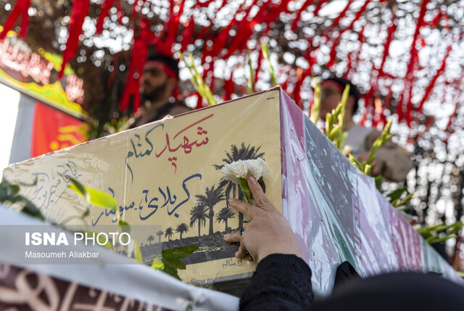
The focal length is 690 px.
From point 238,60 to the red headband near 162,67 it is 0.8 m.
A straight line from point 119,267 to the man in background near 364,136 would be 2.0 m long.
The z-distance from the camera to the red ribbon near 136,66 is 3.4 m.
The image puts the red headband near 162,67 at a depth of 3.6 m.
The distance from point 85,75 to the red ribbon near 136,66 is 0.9 m.
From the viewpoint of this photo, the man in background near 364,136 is 3.2 m away.
